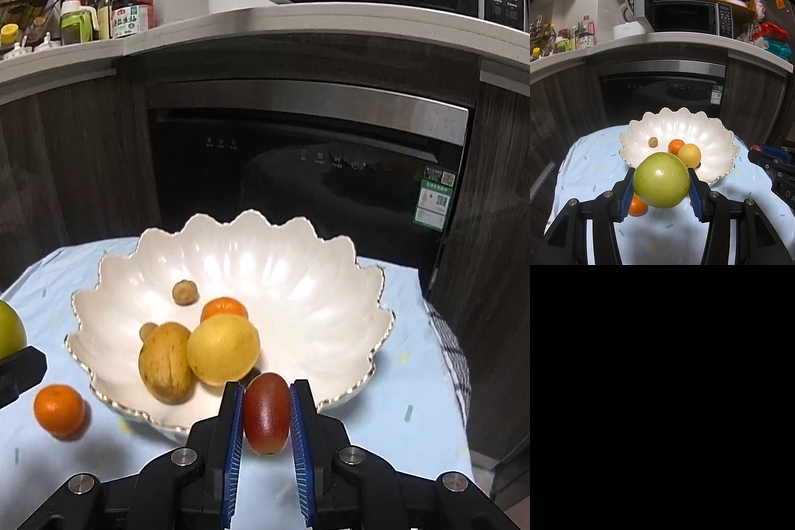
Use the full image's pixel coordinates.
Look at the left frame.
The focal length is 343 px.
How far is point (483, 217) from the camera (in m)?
0.373
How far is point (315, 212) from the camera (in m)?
0.528
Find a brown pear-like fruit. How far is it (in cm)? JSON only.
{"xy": [167, 363], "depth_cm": 26.3}
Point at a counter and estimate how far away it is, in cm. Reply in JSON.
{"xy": [39, 64], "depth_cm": 37.7}
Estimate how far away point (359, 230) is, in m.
0.500
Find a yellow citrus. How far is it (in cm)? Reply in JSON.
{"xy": [223, 349], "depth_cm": 24.8}
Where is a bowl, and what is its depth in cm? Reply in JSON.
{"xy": [316, 263], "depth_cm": 36.5}
